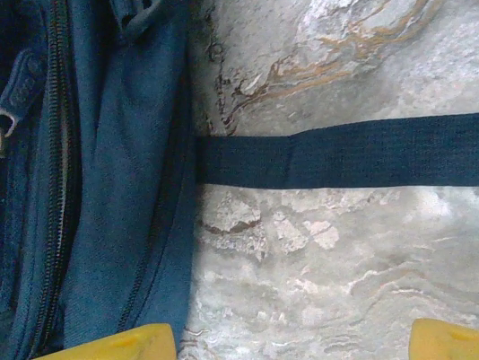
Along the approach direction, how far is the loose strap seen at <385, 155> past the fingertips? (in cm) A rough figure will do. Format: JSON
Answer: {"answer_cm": 6}
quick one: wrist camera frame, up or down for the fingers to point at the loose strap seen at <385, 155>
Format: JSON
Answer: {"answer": "up"}
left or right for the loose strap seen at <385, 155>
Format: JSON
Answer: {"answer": "right"}
